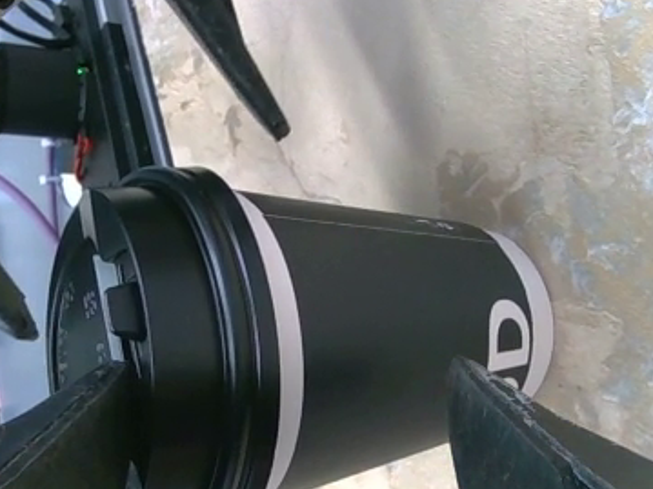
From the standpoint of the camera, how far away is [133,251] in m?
0.133

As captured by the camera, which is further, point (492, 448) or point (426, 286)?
point (426, 286)

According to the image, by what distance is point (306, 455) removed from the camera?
143mm

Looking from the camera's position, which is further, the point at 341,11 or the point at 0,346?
the point at 0,346

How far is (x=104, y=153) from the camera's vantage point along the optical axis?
486 millimetres

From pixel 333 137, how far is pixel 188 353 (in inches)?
6.96

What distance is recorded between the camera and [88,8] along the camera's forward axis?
0.520m

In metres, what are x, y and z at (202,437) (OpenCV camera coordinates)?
(-0.023, 0.036, 0.130)

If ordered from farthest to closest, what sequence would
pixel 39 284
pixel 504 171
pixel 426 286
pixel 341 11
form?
pixel 39 284, pixel 341 11, pixel 504 171, pixel 426 286

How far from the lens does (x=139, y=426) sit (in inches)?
5.29

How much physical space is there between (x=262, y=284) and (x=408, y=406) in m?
0.049

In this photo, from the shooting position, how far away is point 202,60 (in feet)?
1.275

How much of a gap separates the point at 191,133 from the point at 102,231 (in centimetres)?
26.1

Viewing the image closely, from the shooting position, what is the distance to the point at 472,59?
0.231m

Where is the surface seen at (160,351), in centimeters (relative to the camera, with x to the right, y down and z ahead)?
(-3.0, 1.9, 12.6)

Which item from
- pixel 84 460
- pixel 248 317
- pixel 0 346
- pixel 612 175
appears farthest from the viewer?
pixel 0 346

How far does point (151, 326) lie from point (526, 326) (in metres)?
0.107

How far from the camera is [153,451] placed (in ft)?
0.418

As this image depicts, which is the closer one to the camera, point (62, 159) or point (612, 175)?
point (612, 175)

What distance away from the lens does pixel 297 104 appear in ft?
1.027

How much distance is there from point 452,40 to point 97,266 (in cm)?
14.2

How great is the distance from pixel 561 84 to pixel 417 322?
8.7cm

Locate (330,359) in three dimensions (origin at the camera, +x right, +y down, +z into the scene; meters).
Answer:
(0.001, 0.023, 0.143)
